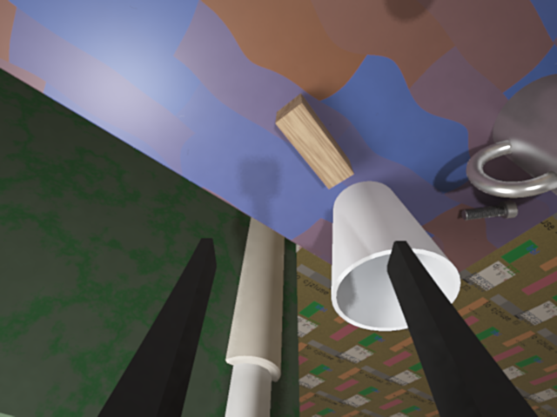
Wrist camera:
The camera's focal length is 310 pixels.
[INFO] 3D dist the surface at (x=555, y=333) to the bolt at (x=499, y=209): 174.0 cm
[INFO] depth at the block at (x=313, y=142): 22.3 cm
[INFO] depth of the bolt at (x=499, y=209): 26.8 cm
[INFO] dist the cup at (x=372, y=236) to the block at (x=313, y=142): 8.0 cm
